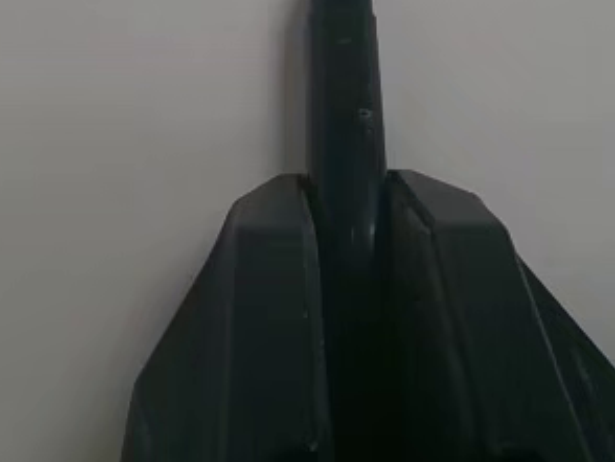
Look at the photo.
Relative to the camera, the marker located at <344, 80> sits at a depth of 3.8 inches.
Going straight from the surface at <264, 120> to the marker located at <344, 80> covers 0.5 inches.
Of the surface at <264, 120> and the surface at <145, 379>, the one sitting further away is the surface at <264, 120>.
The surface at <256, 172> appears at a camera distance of 4.0 inches.
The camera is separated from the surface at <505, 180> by 4.0 inches.
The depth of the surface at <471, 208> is 3.3 inches.
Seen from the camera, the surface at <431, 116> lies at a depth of 4.1 inches.
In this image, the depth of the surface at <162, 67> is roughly 4.2 inches.
